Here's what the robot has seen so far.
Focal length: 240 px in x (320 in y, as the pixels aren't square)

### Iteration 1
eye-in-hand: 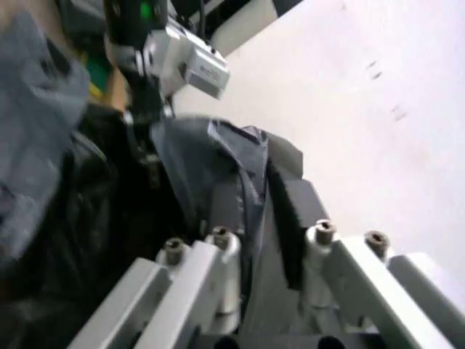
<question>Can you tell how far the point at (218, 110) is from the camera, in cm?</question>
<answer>71.3 cm</answer>

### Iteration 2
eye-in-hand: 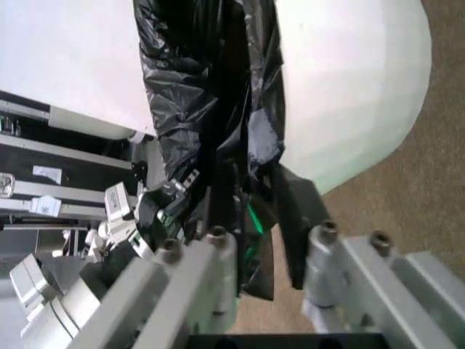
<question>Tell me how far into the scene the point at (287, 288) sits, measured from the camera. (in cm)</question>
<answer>58.2 cm</answer>
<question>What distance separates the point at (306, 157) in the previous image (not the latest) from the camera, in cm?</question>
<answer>53.1 cm</answer>
